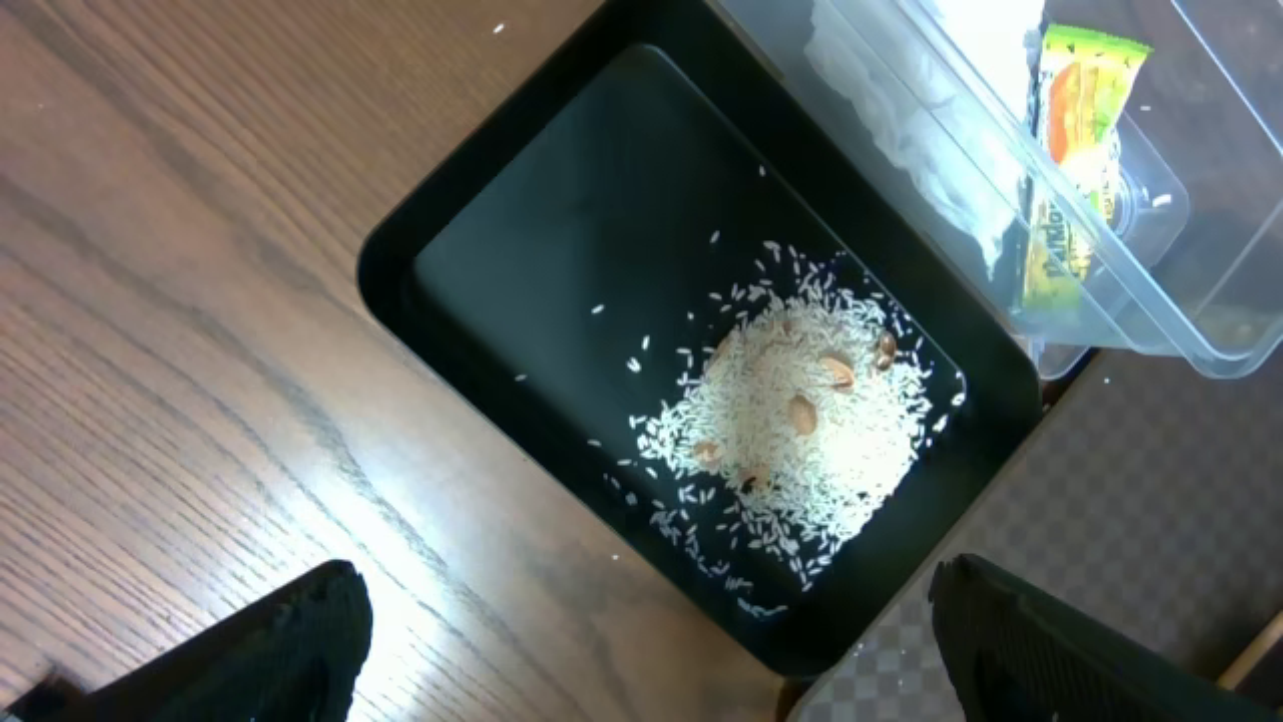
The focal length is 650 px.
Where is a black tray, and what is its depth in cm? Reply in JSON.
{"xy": [652, 149], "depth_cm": 30.9}
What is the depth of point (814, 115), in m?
0.29
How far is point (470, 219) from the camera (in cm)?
29.4
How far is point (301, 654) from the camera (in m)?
0.08
